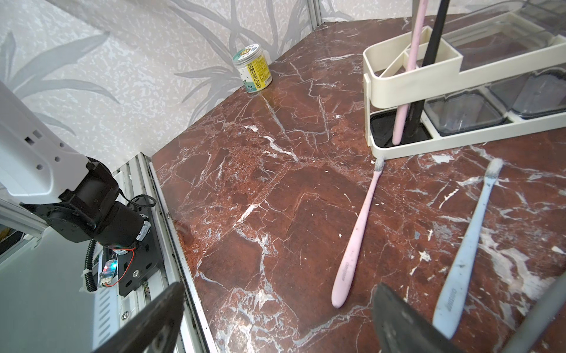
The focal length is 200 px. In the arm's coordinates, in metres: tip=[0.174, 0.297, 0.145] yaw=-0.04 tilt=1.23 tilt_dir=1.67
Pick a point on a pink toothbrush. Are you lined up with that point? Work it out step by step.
Pink toothbrush: pixel (358, 232)
Where the gripper would land if lowered vertically: (329, 332)
Offset right in the image ~ 0.049 m
Offset up in the image ~ 0.083 m
Image right, in the arm's axes = (cos(yaw), sin(yaw)) = (cos(-0.04), sin(-0.04)) = (0.999, -0.040)
Image up, in the arm's axes = (-sin(yaw), cos(yaw)) = (0.040, 0.999)
Move = offset right * image right + offset up * image up = 0.049 * (0.999, -0.040) + 0.083 * (0.040, 0.999) = (0.052, 0.081) m
Target = tip + move = (0.174, 0.297) + (0.052, 0.081) = (0.226, 0.378) m
Length of the move = sqrt(0.052**2 + 0.081**2) = 0.096 m
Lined up (within 0.02 m)? 0.096 >= 0.02, so no
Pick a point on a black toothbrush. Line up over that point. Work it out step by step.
Black toothbrush: pixel (429, 61)
Where the gripper would land if lowered vertically: (329, 332)
Offset right in the image ~ 0.158 m
Offset up in the image ~ 0.197 m
Image right, in the arm's axes = (cos(yaw), sin(yaw)) = (cos(-0.04), sin(-0.04)) = (0.999, -0.040)
Image up, in the arm's axes = (-sin(yaw), cos(yaw)) = (0.040, 0.999)
Move = offset right * image right + offset up * image up = 0.158 * (0.999, -0.040) + 0.197 * (0.040, 0.999) = (0.166, 0.190) m
Target = tip + move = (0.174, 0.297) + (0.166, 0.190) = (0.340, 0.487) m
Length of the move = sqrt(0.166**2 + 0.190**2) = 0.252 m
Lined up to begin with (within 0.02 m)? 0.252 >= 0.02, so no
